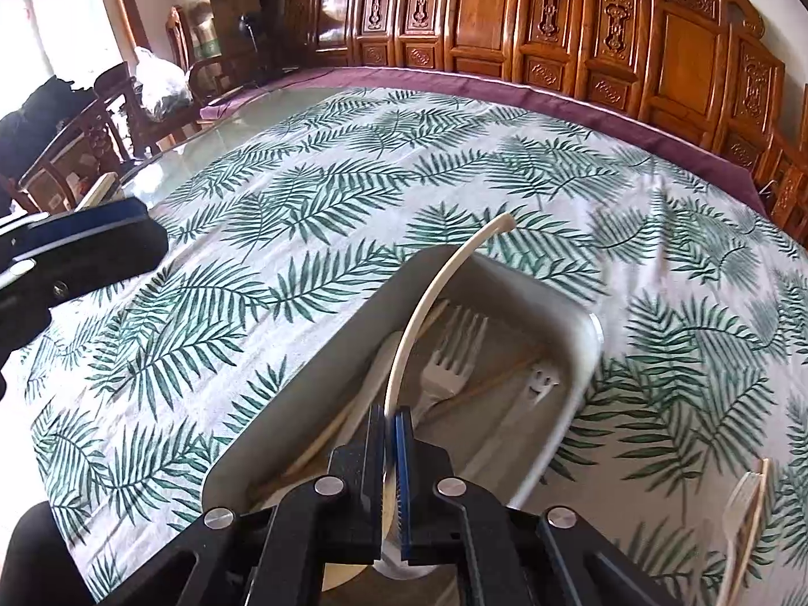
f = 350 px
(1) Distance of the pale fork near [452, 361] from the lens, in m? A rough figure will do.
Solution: 0.22 meters
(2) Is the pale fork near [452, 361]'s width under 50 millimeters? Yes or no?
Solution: Yes
